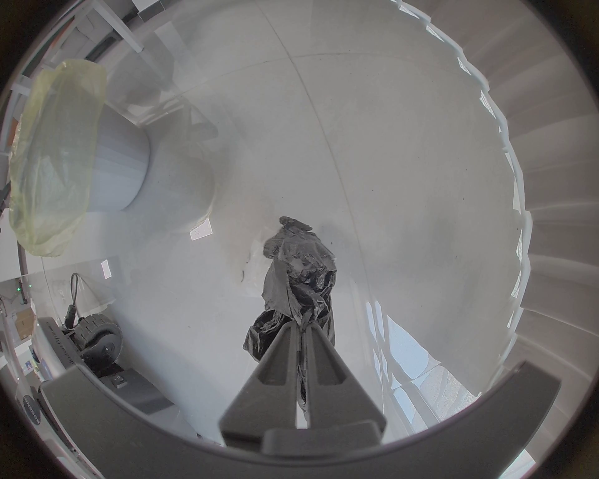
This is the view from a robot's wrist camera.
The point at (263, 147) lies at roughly 0.228 m from the camera.
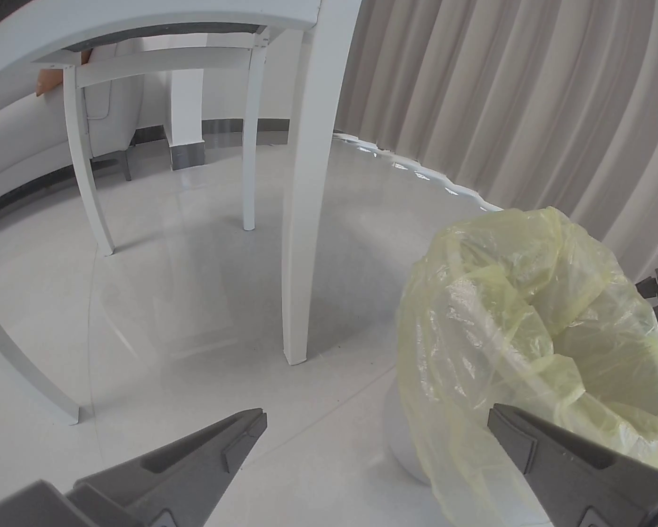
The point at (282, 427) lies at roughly 0.254 m from the camera.
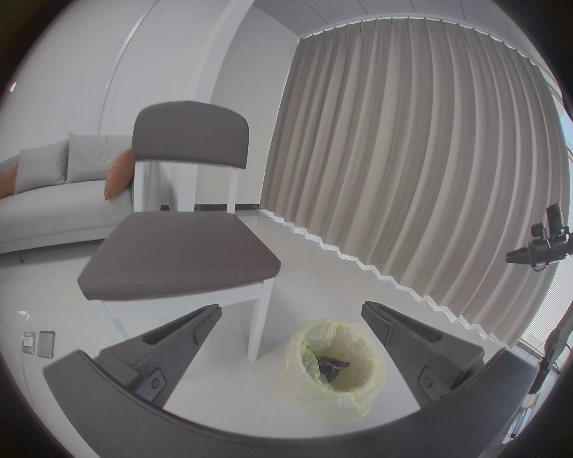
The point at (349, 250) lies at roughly 1.447 m from the camera.
